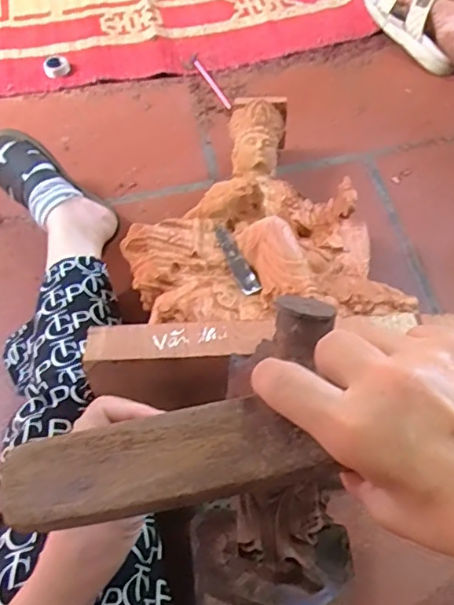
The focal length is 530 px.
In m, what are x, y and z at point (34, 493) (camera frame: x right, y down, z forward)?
(-0.088, 0.088, 0.243)

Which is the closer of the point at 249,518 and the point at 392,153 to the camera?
the point at 249,518

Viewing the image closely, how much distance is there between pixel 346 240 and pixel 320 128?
0.350 metres

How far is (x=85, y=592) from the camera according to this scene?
31.8 cm

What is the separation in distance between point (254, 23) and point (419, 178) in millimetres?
537

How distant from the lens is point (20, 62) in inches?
42.49

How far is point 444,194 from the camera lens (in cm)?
86.4

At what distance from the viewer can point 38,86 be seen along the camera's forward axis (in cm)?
106.0

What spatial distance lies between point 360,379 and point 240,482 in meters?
0.069

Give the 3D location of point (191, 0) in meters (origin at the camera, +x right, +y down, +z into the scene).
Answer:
(-0.078, -0.662, 1.172)

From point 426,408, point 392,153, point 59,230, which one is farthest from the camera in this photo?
point 392,153

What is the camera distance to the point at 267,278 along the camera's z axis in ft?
1.939

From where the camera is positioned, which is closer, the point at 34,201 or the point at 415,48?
the point at 34,201

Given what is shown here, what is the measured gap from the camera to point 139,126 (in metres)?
0.985

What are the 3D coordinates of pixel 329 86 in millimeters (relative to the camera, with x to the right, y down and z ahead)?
(195, -412, 1012)

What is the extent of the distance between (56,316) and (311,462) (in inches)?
20.11

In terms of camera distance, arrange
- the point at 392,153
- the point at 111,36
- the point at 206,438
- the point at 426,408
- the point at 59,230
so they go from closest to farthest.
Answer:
the point at 426,408
the point at 206,438
the point at 59,230
the point at 392,153
the point at 111,36

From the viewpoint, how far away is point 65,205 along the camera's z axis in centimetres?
78.9

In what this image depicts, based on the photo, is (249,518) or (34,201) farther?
(34,201)

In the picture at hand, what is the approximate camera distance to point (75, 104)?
3.359 ft

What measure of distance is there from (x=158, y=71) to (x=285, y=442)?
0.976m

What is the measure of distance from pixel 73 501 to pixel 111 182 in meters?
0.766

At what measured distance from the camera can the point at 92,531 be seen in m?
0.309
